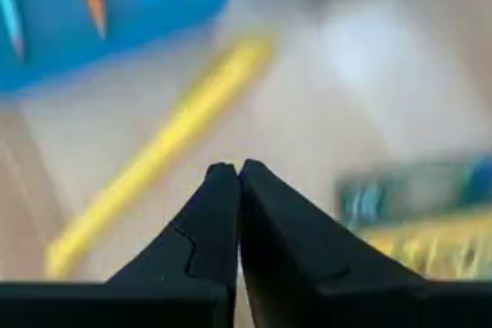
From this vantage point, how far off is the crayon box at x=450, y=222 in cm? 16.6
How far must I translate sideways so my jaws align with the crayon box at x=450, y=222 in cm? right by 7.9
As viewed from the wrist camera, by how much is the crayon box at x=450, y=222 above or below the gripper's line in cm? down by 4.1
